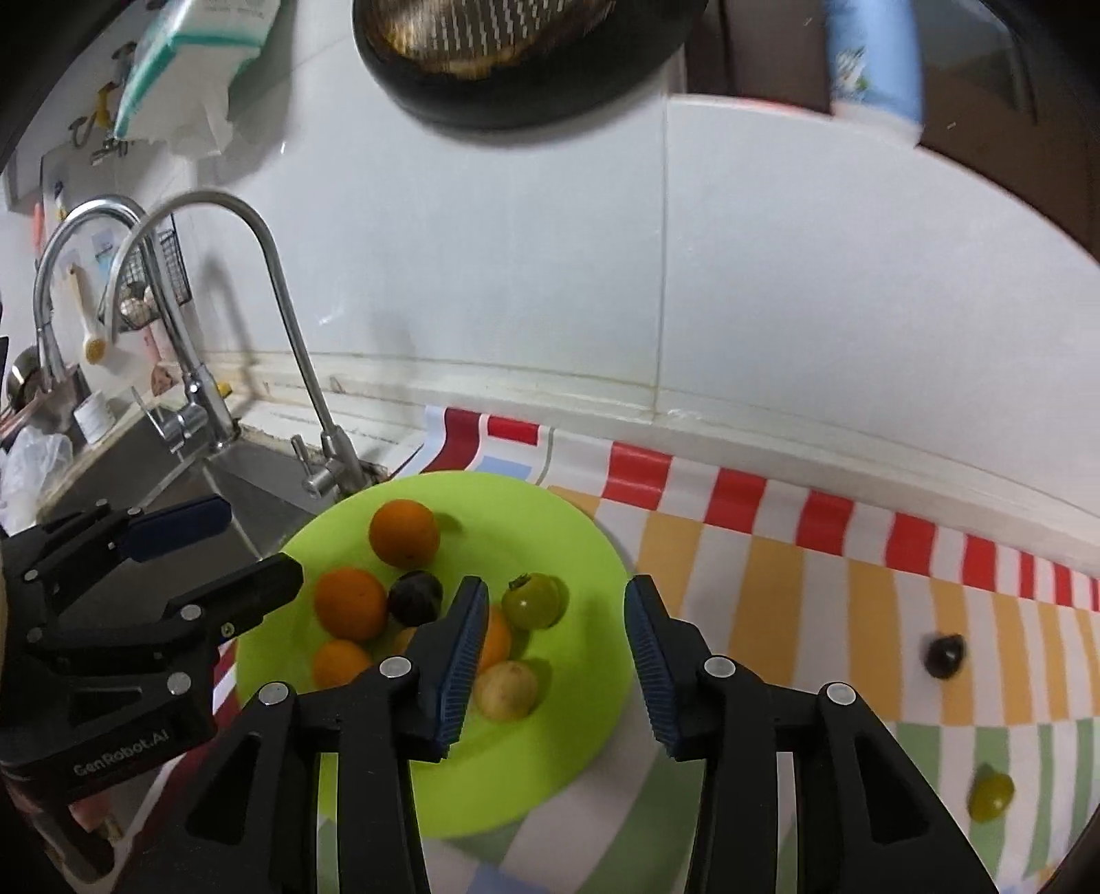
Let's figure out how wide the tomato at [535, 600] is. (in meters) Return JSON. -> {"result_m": 0.032}
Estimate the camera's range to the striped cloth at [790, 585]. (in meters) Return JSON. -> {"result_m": 0.215}
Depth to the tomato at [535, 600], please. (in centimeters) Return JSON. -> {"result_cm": 19.2}
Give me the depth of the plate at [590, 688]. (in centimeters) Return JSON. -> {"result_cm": 16.7}
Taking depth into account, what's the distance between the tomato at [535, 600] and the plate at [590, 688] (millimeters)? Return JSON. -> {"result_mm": 49}
